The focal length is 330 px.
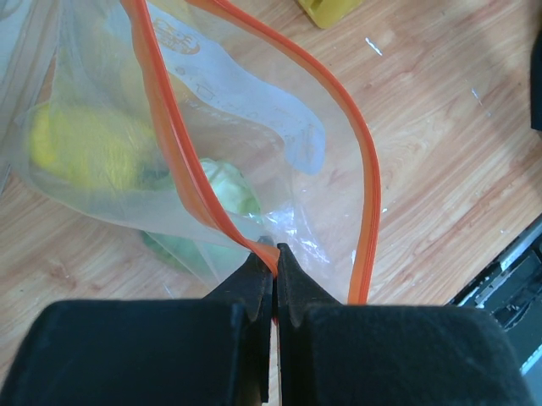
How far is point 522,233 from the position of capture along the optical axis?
1.359ft

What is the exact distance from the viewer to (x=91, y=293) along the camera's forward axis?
304 millimetres

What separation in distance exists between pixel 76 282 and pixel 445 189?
0.405m

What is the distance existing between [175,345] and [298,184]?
1.067 feet

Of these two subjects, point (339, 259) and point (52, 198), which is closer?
point (52, 198)

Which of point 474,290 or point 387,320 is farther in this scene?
point 474,290

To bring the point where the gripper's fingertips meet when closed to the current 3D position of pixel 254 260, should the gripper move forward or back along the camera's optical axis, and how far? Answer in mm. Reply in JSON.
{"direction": "back", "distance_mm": 34}

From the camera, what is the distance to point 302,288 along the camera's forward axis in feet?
0.298

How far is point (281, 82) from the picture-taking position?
0.358 m

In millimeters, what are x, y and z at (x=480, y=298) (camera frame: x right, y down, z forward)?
(248, 112, 397)

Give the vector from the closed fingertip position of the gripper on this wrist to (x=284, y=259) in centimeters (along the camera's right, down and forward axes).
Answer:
(0.4, 0.0, -3.3)

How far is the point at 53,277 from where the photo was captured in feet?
0.976

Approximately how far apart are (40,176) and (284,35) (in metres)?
0.273

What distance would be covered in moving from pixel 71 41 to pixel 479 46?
45.4cm

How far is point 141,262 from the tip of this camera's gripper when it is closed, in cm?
21.1

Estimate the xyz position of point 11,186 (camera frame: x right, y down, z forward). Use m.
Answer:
(-0.237, -0.017, 0.292)

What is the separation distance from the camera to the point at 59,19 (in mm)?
287

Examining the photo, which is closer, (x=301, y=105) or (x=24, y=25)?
(x=24, y=25)

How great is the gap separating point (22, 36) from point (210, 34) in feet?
0.534

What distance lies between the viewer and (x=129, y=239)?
312mm

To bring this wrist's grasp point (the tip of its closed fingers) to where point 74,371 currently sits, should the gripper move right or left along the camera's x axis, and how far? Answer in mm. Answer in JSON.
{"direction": "left", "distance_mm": 18}

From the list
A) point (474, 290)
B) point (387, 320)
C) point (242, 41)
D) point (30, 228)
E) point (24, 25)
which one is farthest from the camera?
point (474, 290)

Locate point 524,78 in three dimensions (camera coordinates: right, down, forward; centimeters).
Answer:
(32.0, -16.5, 42.1)

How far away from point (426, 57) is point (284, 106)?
0.186m

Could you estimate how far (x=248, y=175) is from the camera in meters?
0.355

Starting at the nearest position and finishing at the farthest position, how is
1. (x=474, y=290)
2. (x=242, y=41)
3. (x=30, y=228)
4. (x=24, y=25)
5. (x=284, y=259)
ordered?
(x=284, y=259)
(x=24, y=25)
(x=30, y=228)
(x=242, y=41)
(x=474, y=290)

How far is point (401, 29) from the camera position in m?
0.383
